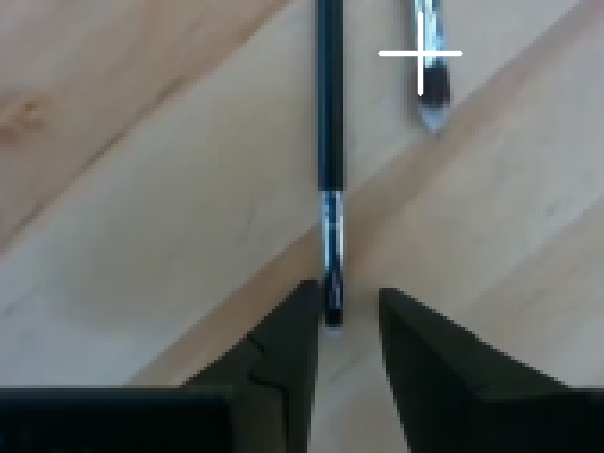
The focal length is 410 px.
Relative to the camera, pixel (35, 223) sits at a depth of 3.7 inches.
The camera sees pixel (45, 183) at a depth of 3.6 inches.
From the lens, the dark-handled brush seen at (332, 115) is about 3.5 inches away.
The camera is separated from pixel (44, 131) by 3.5 inches.
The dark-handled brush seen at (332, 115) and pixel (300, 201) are 0.8 inches apart.
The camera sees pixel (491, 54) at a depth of 3.5 inches.
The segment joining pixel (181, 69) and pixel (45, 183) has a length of 1.6 inches.
